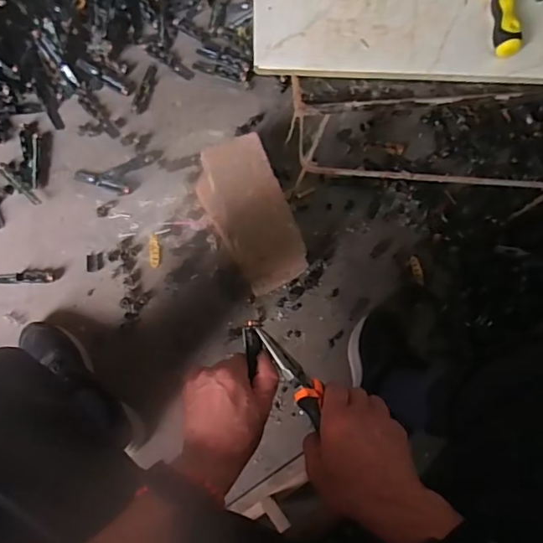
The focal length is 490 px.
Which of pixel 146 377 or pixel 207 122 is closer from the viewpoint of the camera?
pixel 146 377

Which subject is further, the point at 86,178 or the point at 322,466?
the point at 86,178

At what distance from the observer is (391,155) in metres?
0.93

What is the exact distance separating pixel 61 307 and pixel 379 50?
59.7cm

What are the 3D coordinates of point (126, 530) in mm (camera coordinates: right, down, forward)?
(-106, 191, 339)

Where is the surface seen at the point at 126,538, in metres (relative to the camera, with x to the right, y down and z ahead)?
(-0.105, 0.195, 0.334)

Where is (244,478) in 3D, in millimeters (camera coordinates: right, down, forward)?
(-44, 330, 750)

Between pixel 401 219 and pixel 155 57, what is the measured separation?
531 millimetres

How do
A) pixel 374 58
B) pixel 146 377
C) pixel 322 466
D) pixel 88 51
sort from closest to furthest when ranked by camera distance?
pixel 322 466
pixel 374 58
pixel 146 377
pixel 88 51

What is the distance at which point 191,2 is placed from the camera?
94.8 centimetres

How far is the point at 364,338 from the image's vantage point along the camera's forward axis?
0.81 metres

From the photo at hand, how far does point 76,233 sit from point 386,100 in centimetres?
56.5

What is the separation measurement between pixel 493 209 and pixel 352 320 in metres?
0.32

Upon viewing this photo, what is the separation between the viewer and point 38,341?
725 millimetres

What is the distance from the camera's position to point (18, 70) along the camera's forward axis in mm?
848

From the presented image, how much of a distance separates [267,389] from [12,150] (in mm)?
678

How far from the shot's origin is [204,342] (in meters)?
0.82

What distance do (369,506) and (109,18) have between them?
2.868ft

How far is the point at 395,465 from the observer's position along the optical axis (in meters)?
0.38

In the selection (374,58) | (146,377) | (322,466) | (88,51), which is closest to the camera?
(322,466)

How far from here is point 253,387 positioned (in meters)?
0.43

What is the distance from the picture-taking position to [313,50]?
460 millimetres
